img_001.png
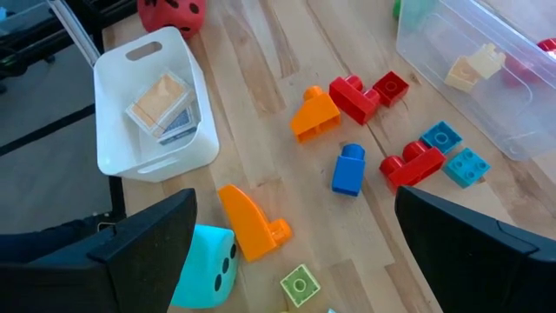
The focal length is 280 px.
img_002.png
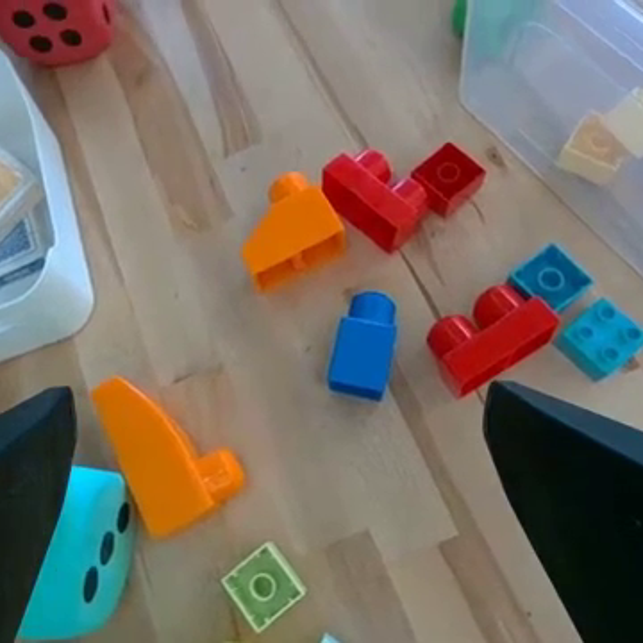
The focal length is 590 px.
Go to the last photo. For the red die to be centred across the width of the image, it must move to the right.
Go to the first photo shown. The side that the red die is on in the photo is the left.
